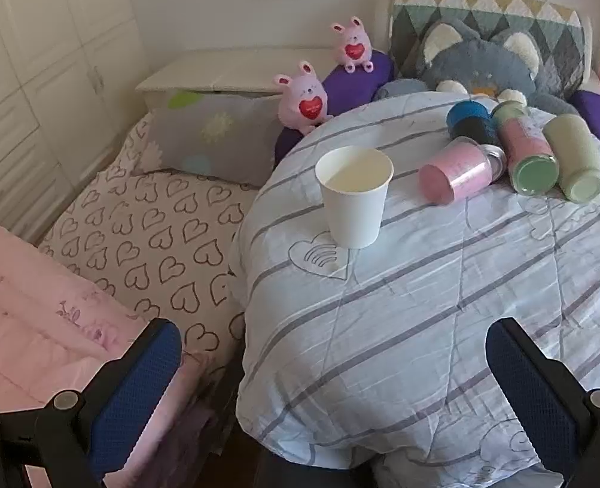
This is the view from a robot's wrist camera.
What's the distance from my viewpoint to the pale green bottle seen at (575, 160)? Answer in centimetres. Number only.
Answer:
34.8
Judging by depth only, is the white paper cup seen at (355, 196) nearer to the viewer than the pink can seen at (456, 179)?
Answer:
yes
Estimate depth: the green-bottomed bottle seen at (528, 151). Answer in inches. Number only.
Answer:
14.3
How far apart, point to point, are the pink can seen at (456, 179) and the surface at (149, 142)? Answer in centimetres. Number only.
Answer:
122.7
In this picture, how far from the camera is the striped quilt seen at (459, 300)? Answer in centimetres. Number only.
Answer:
32.4
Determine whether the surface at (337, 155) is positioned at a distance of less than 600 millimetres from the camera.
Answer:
yes
